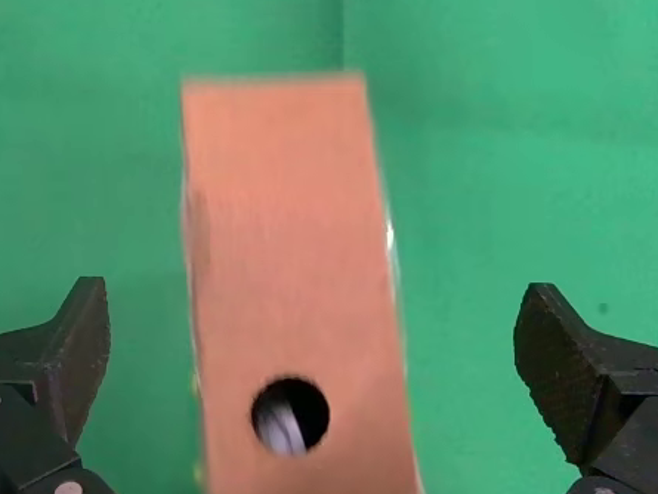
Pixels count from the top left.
the surface at (624, 96) distance from viewpoint = 18 inches
nearer of the surface at (116, 472) and the surface at (42, 113) = The surface at (116, 472)
viewer distance to the surface at (71, 246) = 15 inches
the surface at (581, 36) camera distance = 19 inches
depth reading for the surface at (549, 274) = 17 inches
d(the surface at (581, 36), the surface at (116, 472)) = 17 inches
depth reading for the surface at (645, 48) = 19 inches
